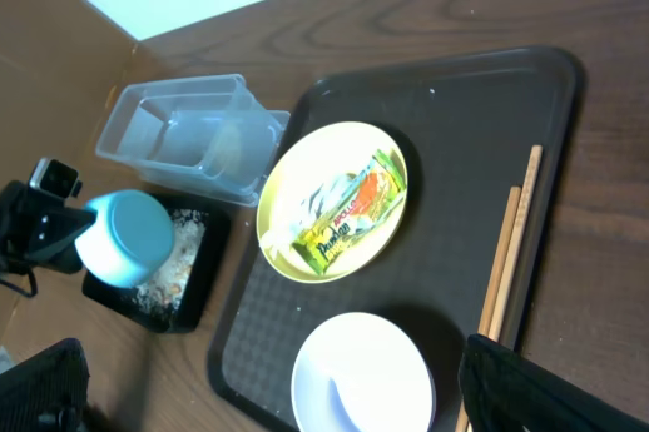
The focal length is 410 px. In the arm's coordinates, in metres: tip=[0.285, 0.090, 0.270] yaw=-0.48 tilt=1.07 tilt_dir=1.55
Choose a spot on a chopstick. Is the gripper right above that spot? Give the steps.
Chopstick: at (515, 217)
Spot straight below the gripper: (511, 413)
Error right in the picture: about 0.037 m
Error up in the picture: about 0.142 m
Picture right, in the arm's axes = (cos(yaw), sin(yaw)) = (cos(-0.48), sin(-0.48)) = (0.887, -0.462)
Picture up, in the arm's axes = (-sin(yaw), cos(yaw)) = (0.462, 0.887)
Move = error right * picture right + error up * picture up = 0.037 * (0.887, -0.462) + 0.142 * (0.462, 0.887) = (0.098, 0.109) m
Goal = tip + move = (0.285, 0.090) + (0.098, 0.109) = (0.383, 0.199) m
Length of the move = sqrt(0.098^2 + 0.109^2) = 0.147 m
Lined up (within 0.02 m)? 0.147 >= 0.02, so no
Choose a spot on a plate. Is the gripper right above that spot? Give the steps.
Plate: at (332, 154)
Spot straight below the gripper: (511, 413)
Error right in the picture: about -0.118 m
Error up in the picture: about 0.271 m
Picture right, in the arm's axes = (cos(yaw), sin(yaw)) = (cos(-0.48), sin(-0.48)) = (0.887, -0.462)
Picture up, in the arm's axes = (-sin(yaw), cos(yaw)) = (0.462, 0.887)
Move = error right * picture right + error up * picture up = -0.118 * (0.887, -0.462) + 0.271 * (0.462, 0.887) = (0.021, 0.295) m
Goal = tip + move = (0.285, 0.090) + (0.021, 0.295) = (0.306, 0.385) m
Length of the move = sqrt(0.021^2 + 0.295^2) = 0.296 m
Lined up (within 0.02 m)? 0.296 >= 0.02, so no
